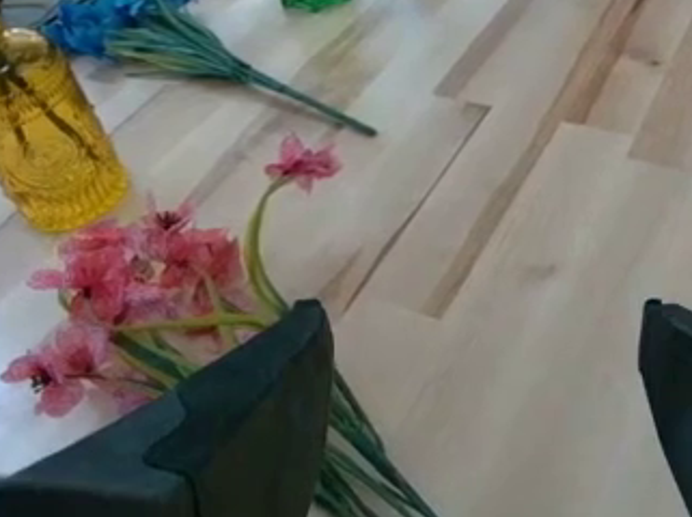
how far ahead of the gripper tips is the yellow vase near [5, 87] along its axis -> About 0.252 metres, forward only.
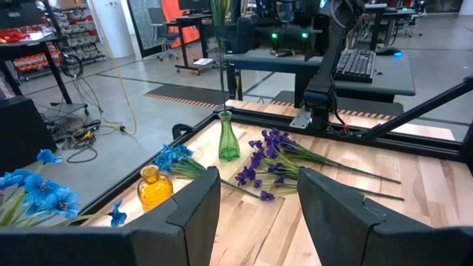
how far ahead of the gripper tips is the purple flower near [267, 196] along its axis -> About 0.351 metres, forward only.
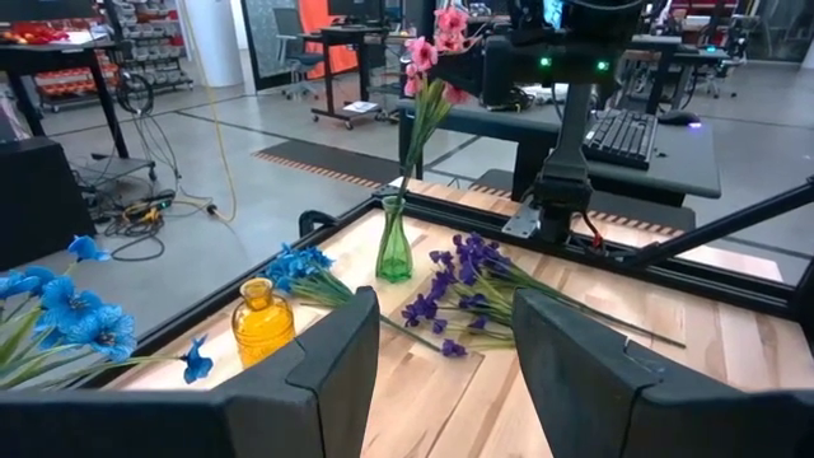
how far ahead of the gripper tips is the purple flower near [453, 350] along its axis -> About 0.343 metres, forward only.
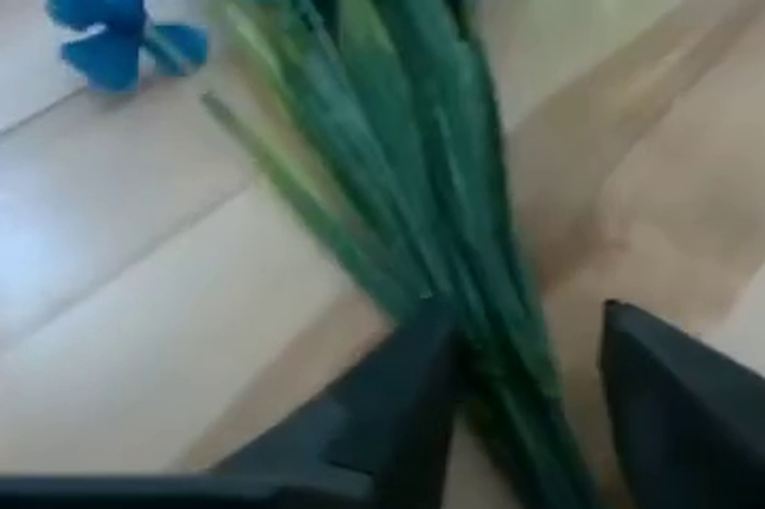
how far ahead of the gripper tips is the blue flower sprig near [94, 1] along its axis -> About 0.055 metres, forward only.
